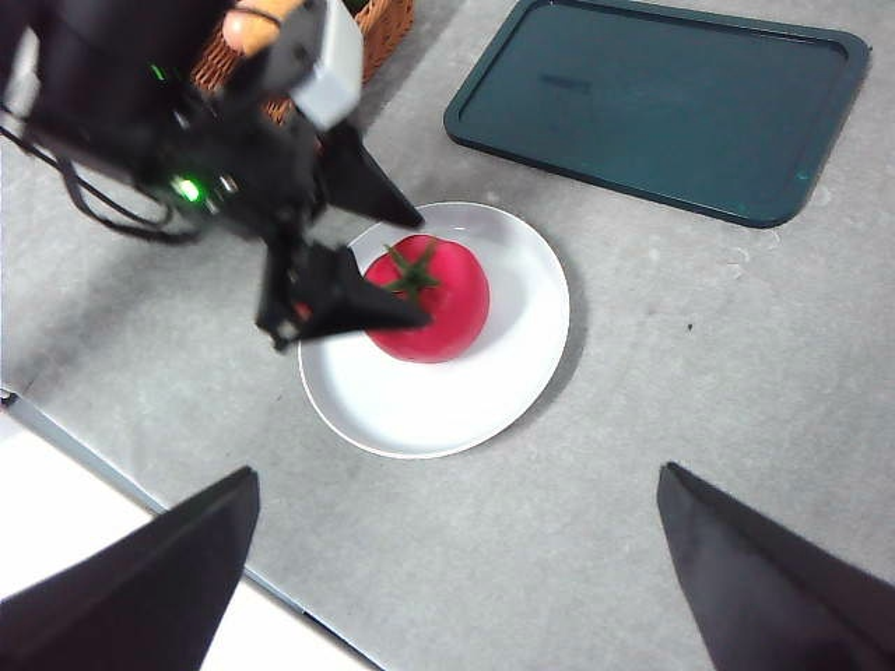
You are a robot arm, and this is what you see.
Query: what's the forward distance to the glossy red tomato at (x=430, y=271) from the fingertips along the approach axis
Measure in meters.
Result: The glossy red tomato at (x=430, y=271): 0.253 m.
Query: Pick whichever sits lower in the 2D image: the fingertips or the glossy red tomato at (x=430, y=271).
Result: The fingertips are lower in the 2D image.
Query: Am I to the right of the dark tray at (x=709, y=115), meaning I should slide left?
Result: no
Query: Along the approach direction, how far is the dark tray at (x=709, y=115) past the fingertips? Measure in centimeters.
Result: 35.6 cm from the fingertips.
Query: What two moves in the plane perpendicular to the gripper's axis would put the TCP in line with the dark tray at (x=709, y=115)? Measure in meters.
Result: The gripper should go 0.172 m right and 0.055 m up.
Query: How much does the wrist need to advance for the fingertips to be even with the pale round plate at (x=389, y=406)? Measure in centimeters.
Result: 26.1 cm.
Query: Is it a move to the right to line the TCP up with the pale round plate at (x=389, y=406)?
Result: no
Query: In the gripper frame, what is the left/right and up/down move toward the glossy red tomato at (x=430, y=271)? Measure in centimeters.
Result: Move 1.7 cm left and 2.8 cm down.
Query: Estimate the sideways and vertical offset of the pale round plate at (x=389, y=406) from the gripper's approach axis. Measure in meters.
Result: Move 0.045 m left and 0.120 m down.
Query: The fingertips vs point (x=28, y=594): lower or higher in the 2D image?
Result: The fingertips are higher in the 2D image.
